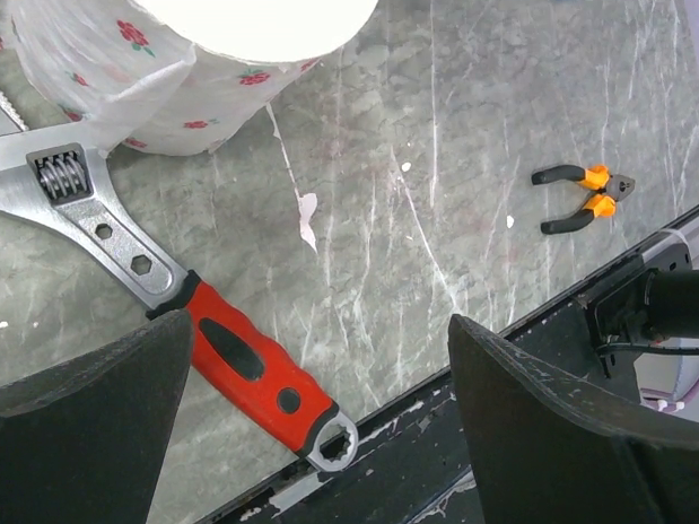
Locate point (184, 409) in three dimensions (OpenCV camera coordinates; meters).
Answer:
(-0.079, 0.070, 0.229)

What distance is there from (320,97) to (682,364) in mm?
477

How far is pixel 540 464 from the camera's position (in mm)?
85

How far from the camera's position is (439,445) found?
12.47 inches

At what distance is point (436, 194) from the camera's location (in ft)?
1.094

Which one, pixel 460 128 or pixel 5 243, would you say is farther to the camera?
pixel 460 128

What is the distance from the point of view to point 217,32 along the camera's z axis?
0.427 ft

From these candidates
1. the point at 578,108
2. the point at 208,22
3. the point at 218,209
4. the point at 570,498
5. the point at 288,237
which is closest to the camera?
the point at 570,498

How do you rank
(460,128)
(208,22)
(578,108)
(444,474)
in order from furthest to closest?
(578,108) → (460,128) → (444,474) → (208,22)

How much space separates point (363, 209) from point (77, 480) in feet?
0.766

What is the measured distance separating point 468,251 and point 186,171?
20.0 centimetres

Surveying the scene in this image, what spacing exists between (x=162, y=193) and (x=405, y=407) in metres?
0.190

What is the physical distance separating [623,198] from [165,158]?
40.7 centimetres

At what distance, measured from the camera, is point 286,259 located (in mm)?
265

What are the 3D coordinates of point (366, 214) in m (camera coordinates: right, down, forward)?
(0.010, -0.029, 0.299)

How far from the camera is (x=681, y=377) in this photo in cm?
51.1

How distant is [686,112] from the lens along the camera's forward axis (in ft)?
1.883

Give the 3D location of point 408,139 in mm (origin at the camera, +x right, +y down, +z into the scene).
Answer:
(38, -81, 323)

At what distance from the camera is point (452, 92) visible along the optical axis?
35.0cm

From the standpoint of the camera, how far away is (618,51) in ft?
1.619

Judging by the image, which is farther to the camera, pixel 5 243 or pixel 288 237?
pixel 288 237

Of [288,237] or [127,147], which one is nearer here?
[127,147]
